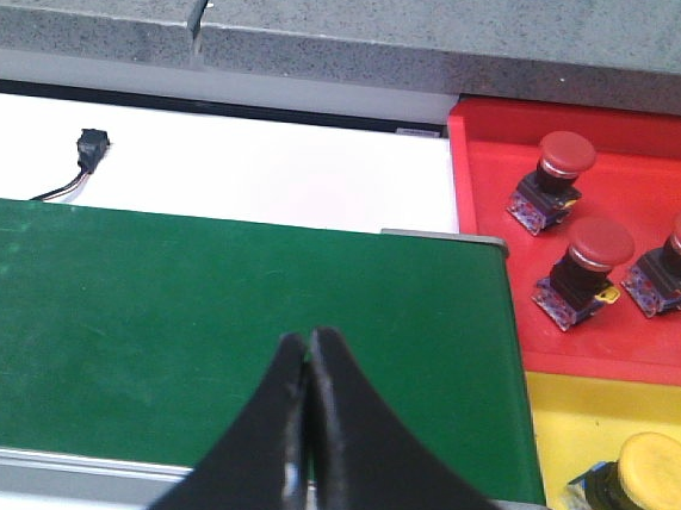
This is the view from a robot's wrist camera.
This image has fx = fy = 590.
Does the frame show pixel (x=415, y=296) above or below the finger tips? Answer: Above.
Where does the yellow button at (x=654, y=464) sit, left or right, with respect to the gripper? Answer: Right.
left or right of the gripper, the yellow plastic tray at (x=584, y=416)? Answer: Right.
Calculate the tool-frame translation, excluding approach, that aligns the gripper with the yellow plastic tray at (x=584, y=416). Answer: Right: 16.7 centimeters; down: 17.0 centimeters.
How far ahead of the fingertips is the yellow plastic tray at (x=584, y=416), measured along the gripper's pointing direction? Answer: 20.0 centimeters.
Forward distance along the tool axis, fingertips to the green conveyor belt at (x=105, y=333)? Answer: 17.0 centimeters.
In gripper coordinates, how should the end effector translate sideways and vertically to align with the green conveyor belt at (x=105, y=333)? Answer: Left: 10.9 centimeters; down: 9.5 centimeters.
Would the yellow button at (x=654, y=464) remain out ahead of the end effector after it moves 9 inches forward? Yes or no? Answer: No.
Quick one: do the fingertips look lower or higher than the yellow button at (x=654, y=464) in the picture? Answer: Higher.
